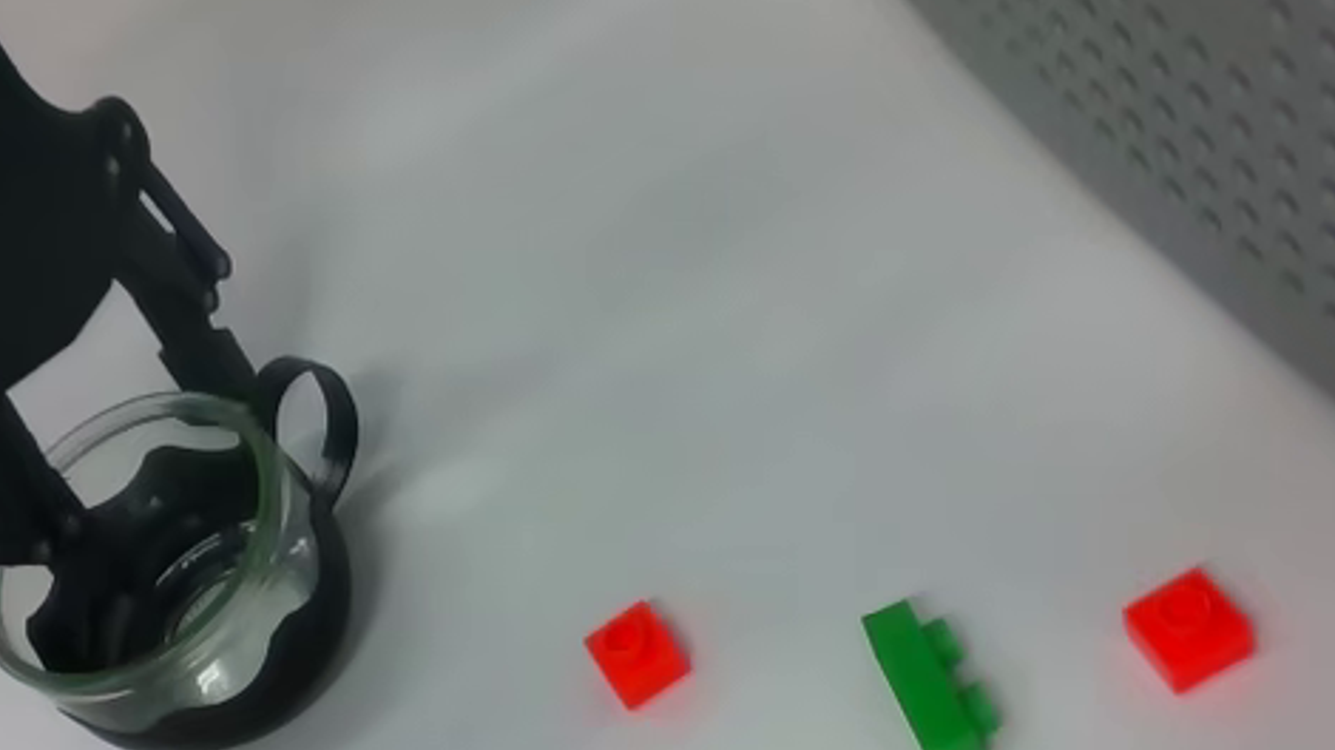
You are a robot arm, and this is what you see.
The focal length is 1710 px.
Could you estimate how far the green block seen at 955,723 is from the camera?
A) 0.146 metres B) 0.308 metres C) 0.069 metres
B) 0.308 metres
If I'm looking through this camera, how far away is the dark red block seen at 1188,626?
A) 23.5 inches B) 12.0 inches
B) 12.0 inches
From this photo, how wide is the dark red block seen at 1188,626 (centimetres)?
1.7 centimetres.
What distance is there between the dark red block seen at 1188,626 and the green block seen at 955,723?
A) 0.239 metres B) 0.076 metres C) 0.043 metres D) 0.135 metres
C) 0.043 metres
